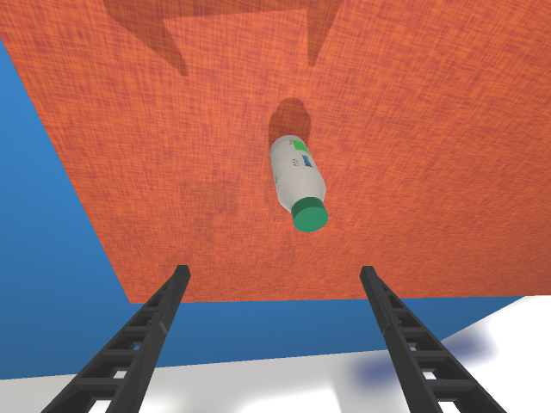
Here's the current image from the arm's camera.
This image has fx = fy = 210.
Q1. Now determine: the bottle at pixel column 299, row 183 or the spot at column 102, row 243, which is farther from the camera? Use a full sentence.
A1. Of the bottle at pixel column 299, row 183 and the spot at column 102, row 243, the camera is farther from the spot at column 102, row 243.

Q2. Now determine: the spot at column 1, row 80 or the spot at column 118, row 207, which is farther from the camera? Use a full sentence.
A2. Of the spot at column 1, row 80 and the spot at column 118, row 207, the camera is farther from the spot at column 1, row 80.

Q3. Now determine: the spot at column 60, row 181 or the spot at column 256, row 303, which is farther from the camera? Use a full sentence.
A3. Of the spot at column 60, row 181 and the spot at column 256, row 303, the camera is farther from the spot at column 256, row 303.

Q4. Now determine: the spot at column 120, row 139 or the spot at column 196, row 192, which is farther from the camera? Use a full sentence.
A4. Of the spot at column 120, row 139 and the spot at column 196, row 192, the camera is farther from the spot at column 196, row 192.

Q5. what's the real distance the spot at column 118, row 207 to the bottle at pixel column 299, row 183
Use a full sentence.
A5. The distance separating the spot at column 118, row 207 and the bottle at pixel column 299, row 183 is roughly 26.4cm.

